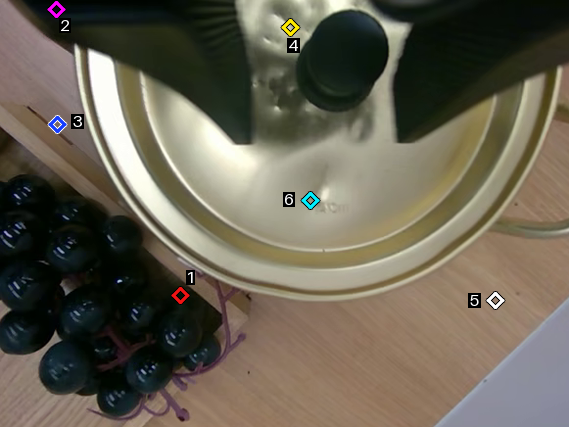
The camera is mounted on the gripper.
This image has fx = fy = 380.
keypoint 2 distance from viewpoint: 1.9 in
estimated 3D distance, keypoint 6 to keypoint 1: 3.5 in
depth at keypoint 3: 8.0 in
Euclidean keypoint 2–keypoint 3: 7.1 in
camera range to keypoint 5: 9.2 in
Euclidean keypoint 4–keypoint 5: 7.9 in
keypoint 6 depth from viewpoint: 5.8 in
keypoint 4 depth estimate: 5.2 in
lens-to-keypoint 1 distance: 7.5 in
